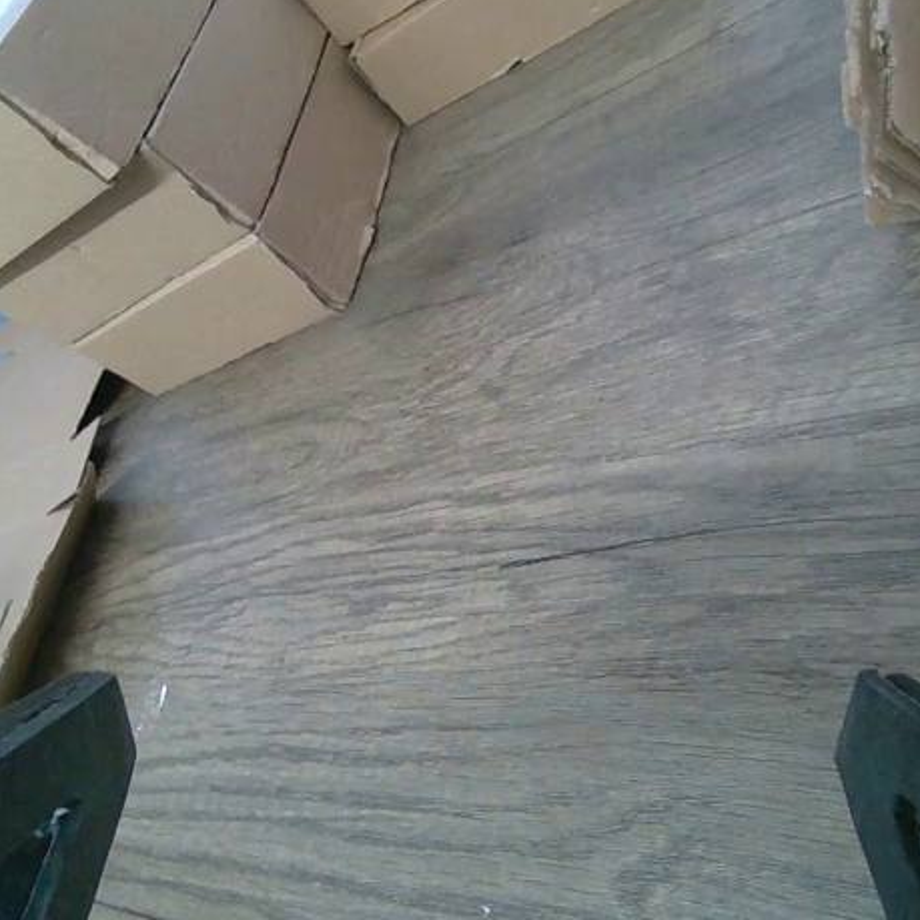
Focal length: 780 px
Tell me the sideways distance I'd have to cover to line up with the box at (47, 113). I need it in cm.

17.9 cm to the left.

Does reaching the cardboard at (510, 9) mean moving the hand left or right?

Right.

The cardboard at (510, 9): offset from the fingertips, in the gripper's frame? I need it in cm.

1.2 cm to the right, then 10.3 cm up, then 39.0 cm forward.

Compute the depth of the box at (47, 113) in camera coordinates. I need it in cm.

Approximately 31.6 cm.

